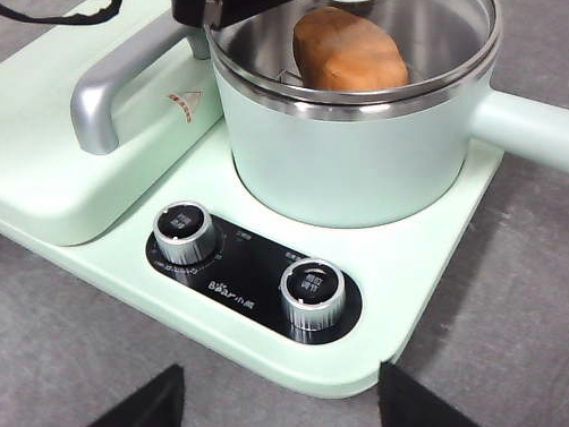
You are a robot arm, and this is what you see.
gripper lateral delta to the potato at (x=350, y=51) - right by 3.8 cm
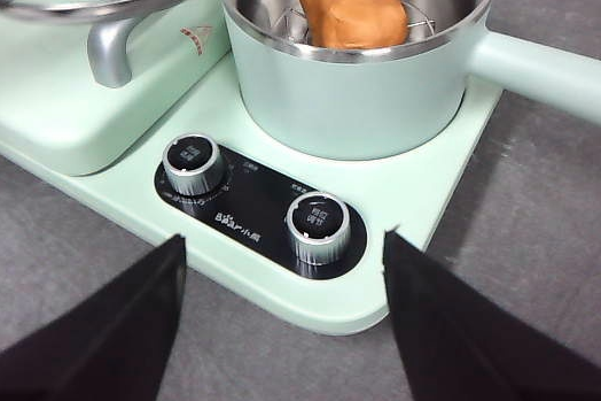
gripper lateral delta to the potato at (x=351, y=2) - right by 3.9 cm
